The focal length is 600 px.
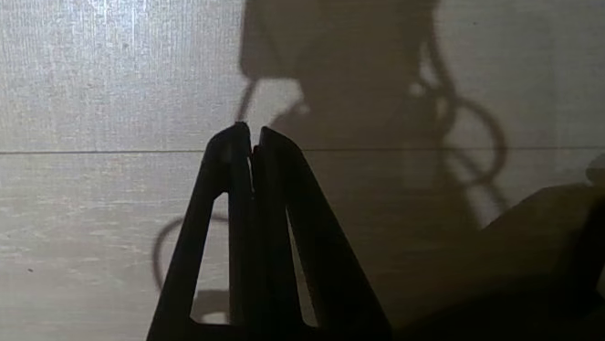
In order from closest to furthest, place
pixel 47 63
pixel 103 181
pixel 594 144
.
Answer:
pixel 47 63
pixel 103 181
pixel 594 144

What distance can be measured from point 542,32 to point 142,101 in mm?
299

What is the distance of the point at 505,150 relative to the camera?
0.497 meters

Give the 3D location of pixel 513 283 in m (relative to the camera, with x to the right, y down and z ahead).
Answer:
(0.176, 0.096, 0.541)

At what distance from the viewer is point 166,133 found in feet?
1.476

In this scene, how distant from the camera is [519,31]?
0.466 m

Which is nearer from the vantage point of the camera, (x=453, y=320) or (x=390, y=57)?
(x=390, y=57)

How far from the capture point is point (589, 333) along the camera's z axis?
13.52 inches

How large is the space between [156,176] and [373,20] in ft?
0.661

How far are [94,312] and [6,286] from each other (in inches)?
3.09

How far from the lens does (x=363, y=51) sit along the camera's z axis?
17.85 inches

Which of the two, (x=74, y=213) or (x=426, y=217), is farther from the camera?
(x=426, y=217)

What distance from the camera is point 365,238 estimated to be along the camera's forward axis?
19.95 inches

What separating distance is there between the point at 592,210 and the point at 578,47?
136 millimetres

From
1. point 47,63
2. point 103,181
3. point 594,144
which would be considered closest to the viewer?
point 47,63

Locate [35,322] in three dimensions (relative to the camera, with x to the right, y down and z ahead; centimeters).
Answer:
(-23.4, 13.4, 49.0)

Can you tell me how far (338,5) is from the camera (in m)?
0.438

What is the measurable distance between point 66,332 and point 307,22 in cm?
33.4

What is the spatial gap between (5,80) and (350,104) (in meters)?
0.263

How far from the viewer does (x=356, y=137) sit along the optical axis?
475mm

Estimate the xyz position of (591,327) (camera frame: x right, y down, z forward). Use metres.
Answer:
(0.152, 0.084, 0.346)

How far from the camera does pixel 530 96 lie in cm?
48.5
